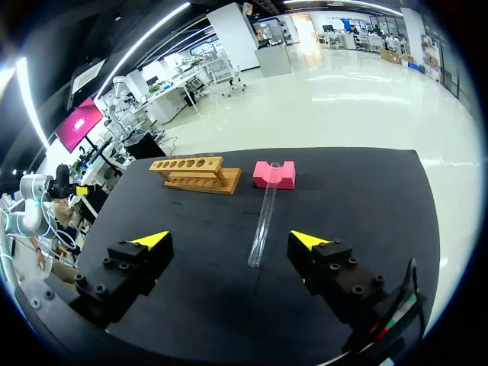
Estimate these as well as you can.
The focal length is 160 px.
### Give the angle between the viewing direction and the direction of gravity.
42°

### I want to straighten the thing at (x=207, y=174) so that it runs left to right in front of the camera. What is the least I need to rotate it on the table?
14°

